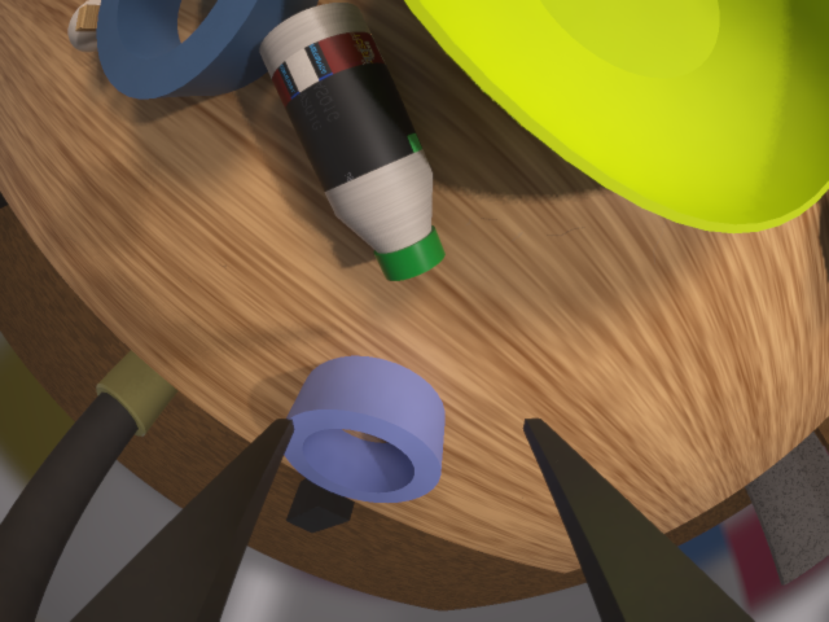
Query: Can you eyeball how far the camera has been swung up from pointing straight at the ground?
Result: 32 degrees
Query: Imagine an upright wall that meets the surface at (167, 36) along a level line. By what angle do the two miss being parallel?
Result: 0 degrees
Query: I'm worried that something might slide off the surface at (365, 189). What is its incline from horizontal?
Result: 1 degree
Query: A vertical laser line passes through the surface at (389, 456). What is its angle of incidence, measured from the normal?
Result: 90 degrees
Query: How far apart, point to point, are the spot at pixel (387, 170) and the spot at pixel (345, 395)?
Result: 126 mm
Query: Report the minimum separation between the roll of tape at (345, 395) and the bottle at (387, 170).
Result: 72 mm
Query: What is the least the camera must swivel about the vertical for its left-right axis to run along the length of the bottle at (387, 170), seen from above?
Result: 68 degrees
